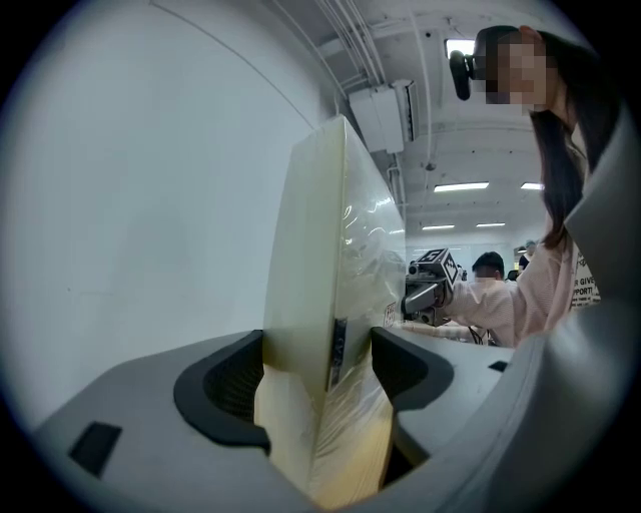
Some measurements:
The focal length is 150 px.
How do point (440, 228) and point (454, 219) compare, which is closer to the camera?
[A] point (440, 228)
[B] point (454, 219)
=> B
Distance from camera: which is greater, point (444, 188) or point (459, 291)?
[A] point (459, 291)
[B] point (444, 188)
=> B
How far does the camera sit from point (245, 137)?
[A] 0.30 metres
[B] 0.51 metres
=> B
So how far away from us is point (188, 273) in this picture?
[A] 0.37 metres
[B] 0.11 metres
[C] 0.20 metres
=> A
Compute the depth of point (214, 307) in camera coordinates.
[A] 0.43 metres
[B] 0.31 metres
=> A
